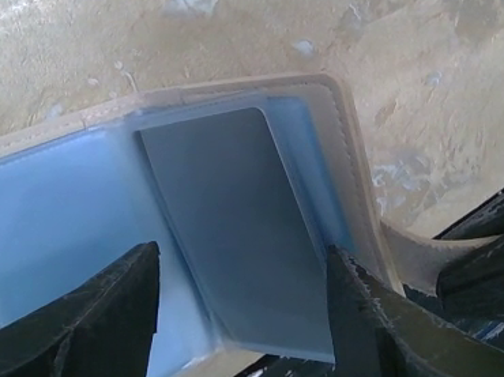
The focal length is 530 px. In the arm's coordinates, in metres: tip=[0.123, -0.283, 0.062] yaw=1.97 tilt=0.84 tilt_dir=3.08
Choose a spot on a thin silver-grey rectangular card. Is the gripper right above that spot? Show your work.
Thin silver-grey rectangular card: pixel (234, 233)
Spot straight below the gripper: (205, 235)
Offset right in the picture ≈ 0.006 m
Offset up in the picture ≈ 0.002 m
Picture right, in the arm's axes = (cos(yaw), sin(yaw)) = (cos(1.97), sin(1.97)) = (-0.389, 0.921)
Picture up, in the arm's axes = (-sin(yaw), cos(yaw)) = (-0.921, -0.389)
Move = offset right × picture right + offset up × picture up = 0.006 × (-0.389, 0.921) + 0.002 × (-0.921, -0.389) = (-0.004, 0.005) m
Goal = tip + move = (0.123, -0.283) + (-0.004, 0.005) = (0.119, -0.278) m
Length of the move = √((-0.004)² + 0.005²) = 0.006 m
Lined up (within 0.02 m)? 0.006 < 0.02, so yes
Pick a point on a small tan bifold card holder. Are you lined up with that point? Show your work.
Small tan bifold card holder: pixel (30, 233)
Spot straight below the gripper: (205, 235)
Offset right in the picture ≈ -0.052 m
Offset up in the picture ≈ 0.001 m
Picture right, in the arm's axes = (cos(yaw), sin(yaw)) = (cos(1.97), sin(1.97)) = (-0.389, 0.921)
Picture up, in the arm's axes = (-sin(yaw), cos(yaw)) = (-0.921, -0.389)
Move = offset right × picture right + offset up × picture up = -0.052 × (-0.389, 0.921) + 0.001 × (-0.921, -0.389) = (0.019, -0.048) m
Goal = tip + move = (0.123, -0.283) + (0.019, -0.048) = (0.142, -0.331) m
Length of the move = √(0.019² + (-0.048)²) = 0.052 m
Lined up (within 0.02 m)? 0.052 ≥ 0.02, so no
